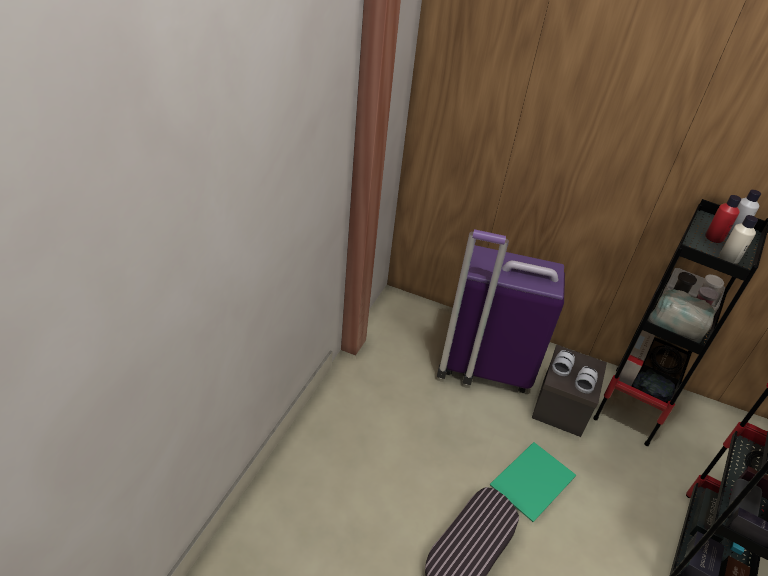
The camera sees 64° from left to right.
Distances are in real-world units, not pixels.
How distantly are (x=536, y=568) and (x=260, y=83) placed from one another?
1.39 meters

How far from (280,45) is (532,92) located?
91.4 cm

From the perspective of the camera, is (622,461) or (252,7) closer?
(252,7)

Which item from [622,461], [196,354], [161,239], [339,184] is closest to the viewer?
[161,239]

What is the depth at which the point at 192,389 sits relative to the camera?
129.5 cm

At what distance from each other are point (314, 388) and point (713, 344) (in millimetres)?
1332

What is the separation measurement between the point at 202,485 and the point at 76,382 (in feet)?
2.10

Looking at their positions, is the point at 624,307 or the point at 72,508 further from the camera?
the point at 624,307

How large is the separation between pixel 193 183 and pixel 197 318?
29.0cm

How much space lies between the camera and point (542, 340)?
1.93 metres

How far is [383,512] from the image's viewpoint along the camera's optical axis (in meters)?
1.74

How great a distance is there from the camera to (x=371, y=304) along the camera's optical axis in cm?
238.3

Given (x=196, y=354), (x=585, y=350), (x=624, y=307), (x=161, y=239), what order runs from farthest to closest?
(x=585, y=350) > (x=624, y=307) > (x=196, y=354) > (x=161, y=239)

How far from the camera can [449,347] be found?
2015 mm

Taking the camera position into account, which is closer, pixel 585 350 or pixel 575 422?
pixel 575 422

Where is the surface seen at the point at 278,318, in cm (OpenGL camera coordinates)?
(-27.2, -7.9, -159.2)

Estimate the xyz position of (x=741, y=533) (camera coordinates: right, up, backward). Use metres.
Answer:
(0.819, -0.563, -1.417)

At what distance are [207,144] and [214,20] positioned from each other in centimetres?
19.9

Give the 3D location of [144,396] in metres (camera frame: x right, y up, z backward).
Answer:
(-0.440, -0.199, -1.136)

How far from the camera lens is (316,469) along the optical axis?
1824 mm

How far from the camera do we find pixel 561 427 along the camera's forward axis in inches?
79.16

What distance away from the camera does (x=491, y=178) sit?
2.04 metres

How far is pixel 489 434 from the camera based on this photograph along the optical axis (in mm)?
1978
